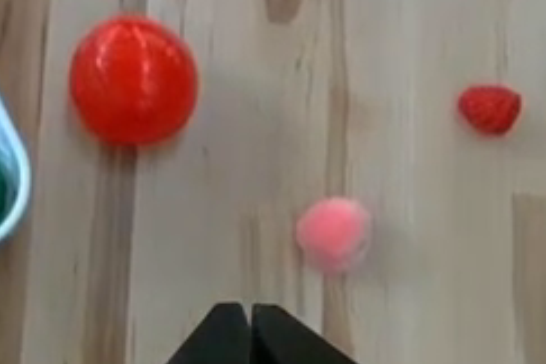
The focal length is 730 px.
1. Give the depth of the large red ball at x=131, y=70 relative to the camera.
~30 cm
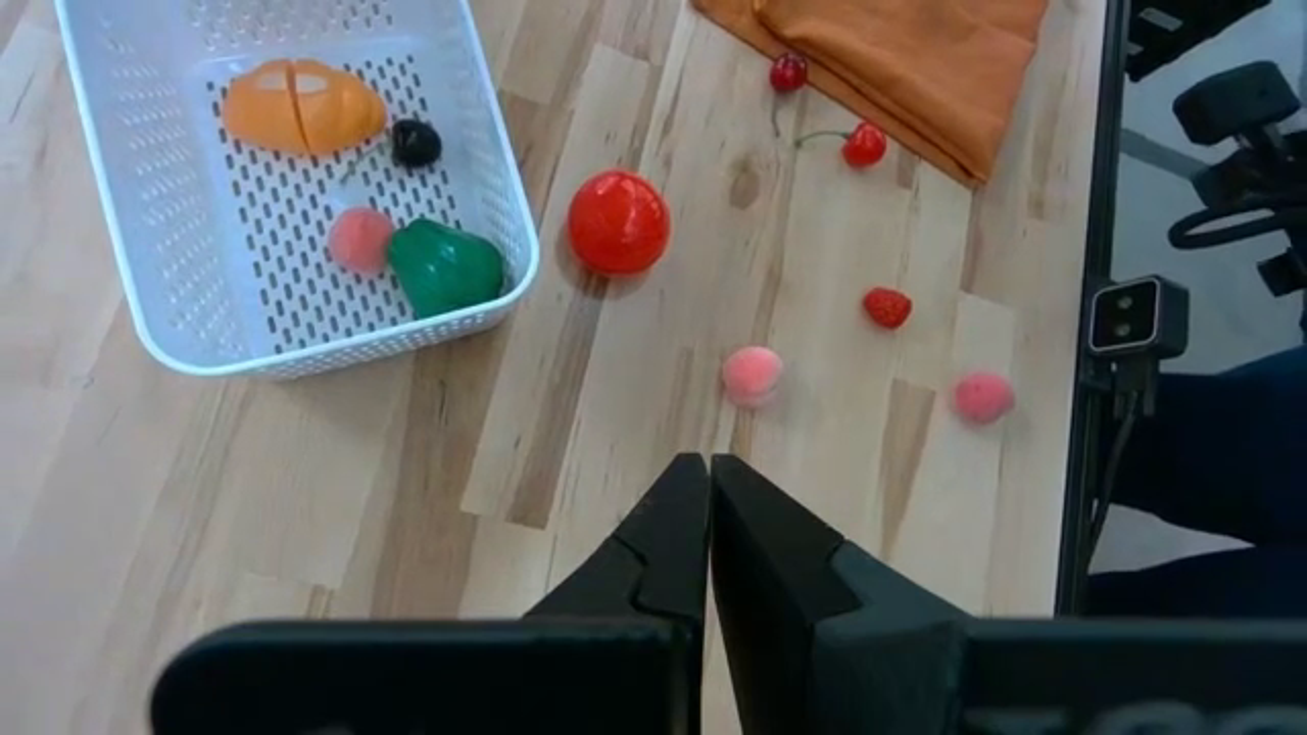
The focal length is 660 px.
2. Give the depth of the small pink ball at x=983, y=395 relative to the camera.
~40 cm
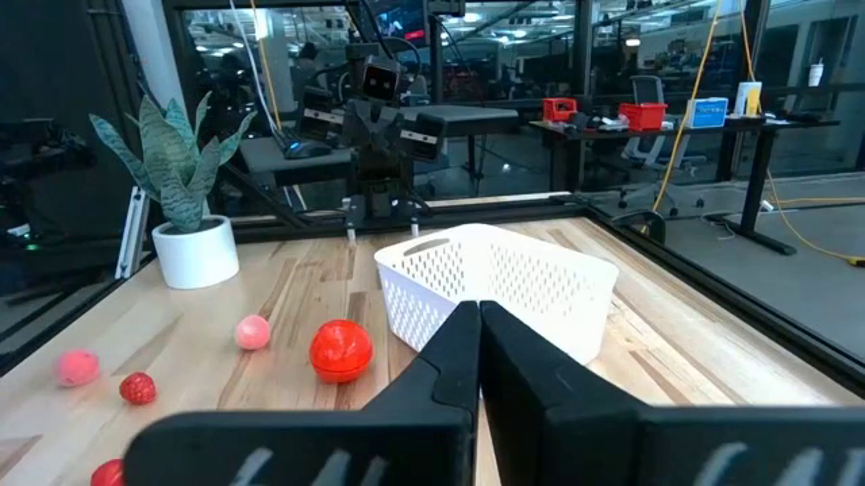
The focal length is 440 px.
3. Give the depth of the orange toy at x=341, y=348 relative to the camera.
~37 cm
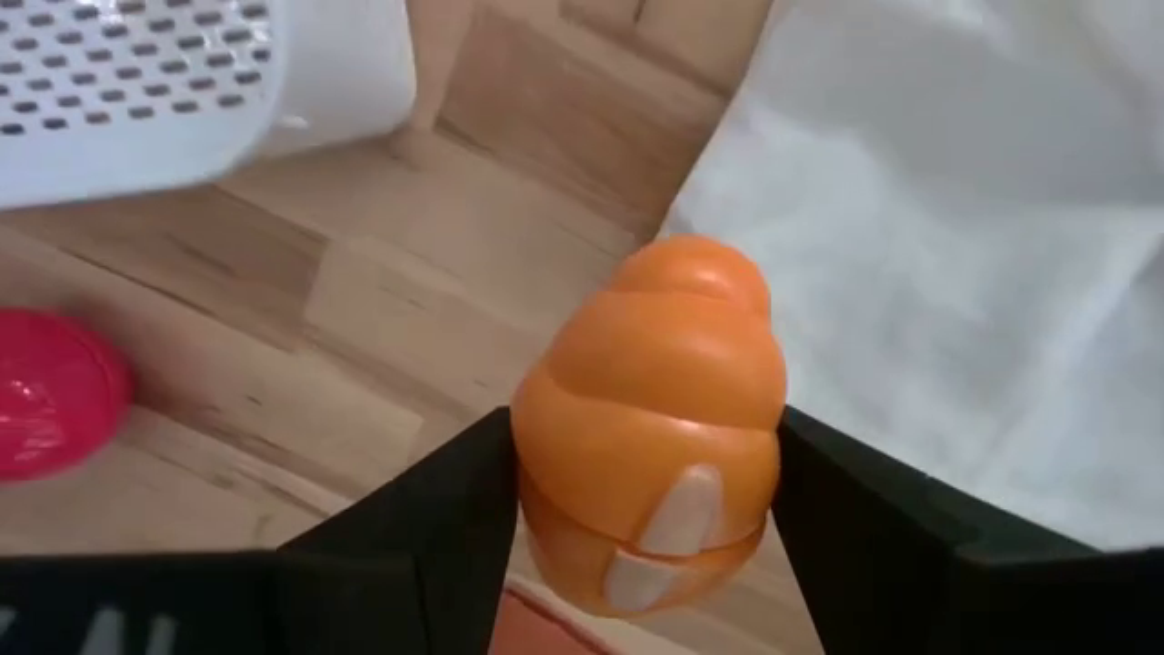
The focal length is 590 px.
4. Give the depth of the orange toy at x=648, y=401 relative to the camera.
~8 cm
